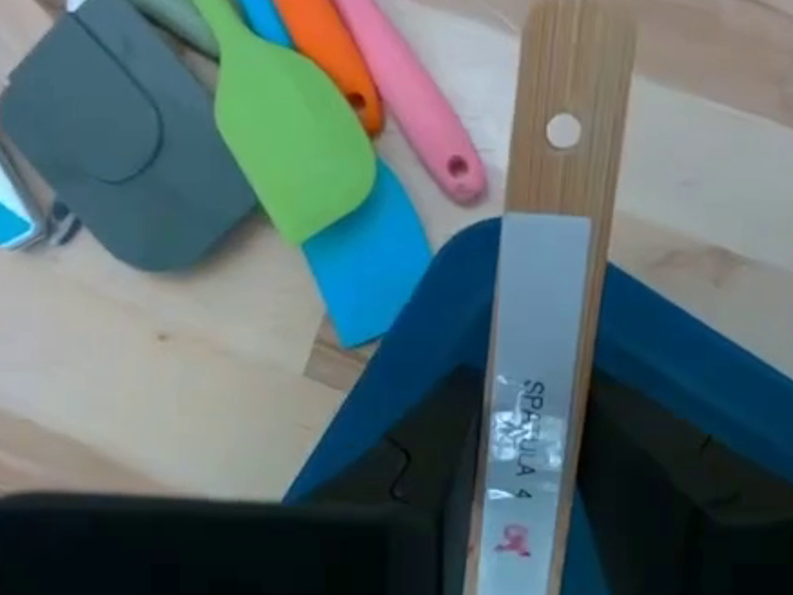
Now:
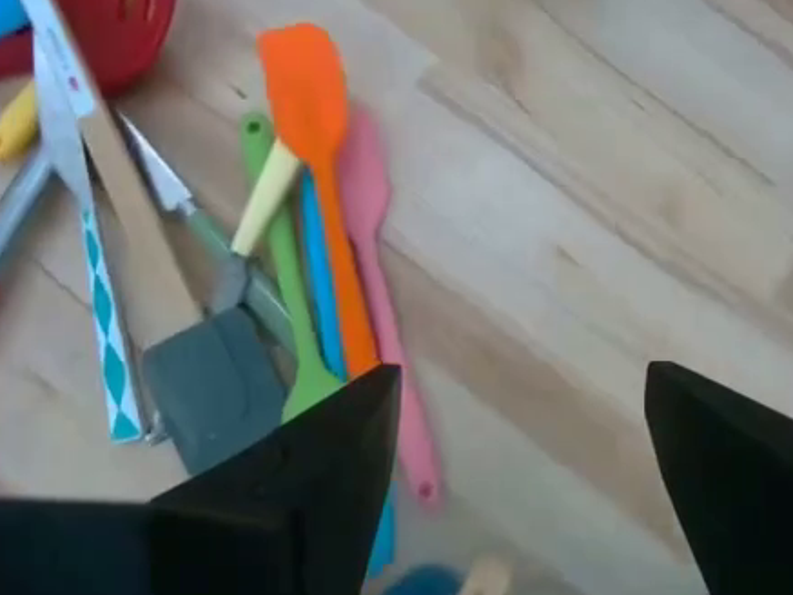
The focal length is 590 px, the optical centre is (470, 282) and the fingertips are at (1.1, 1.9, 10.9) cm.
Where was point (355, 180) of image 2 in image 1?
out of view
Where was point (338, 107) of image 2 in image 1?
out of view
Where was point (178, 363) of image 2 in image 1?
[40, 87]
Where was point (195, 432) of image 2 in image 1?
[87, 177]
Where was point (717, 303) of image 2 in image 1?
out of view
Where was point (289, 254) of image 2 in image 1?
out of view
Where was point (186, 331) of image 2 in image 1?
[40, 41]
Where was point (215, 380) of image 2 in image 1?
[102, 101]
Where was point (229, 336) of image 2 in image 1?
[103, 32]
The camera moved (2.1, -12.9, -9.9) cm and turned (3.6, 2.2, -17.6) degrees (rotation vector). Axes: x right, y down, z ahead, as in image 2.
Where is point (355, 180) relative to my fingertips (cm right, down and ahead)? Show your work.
In image 1: out of view, so can't triangulate
Depth by eye ≈ 31.5 cm
Right of the camera = (x - centre x) × depth / focal length = (355 - 470) × 31.5 / 590 = -6.1 cm
Down from the camera = (y - centre y) × depth / focal length = (180 - 282) × 31.5 / 590 = -5.4 cm
From the fingertips = (right, down, depth) - fingertips = (-6.1, -5.4, 31.5) - (1.1, 1.9, 10.9) = (-7.2, -7.3, 20.6) cm
Between the fingers? no
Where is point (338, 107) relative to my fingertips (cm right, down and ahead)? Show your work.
In image 1: out of view, so can't triangulate
Depth by eye ≈ 28.5 cm
Right of the camera = (x - centre x) × depth / focal length = (338 - 470) × 28.5 / 590 = -6.4 cm
Down from the camera = (y - centre y) × depth / focal length = (107 - 282) × 28.5 / 590 = -8.5 cm
From the fingertips = (right, down, depth) - fingertips = (-6.4, -8.5, 28.5) - (1.1, 1.9, 10.9) = (-7.5, -10.4, 17.6) cm
Between the fingers? no
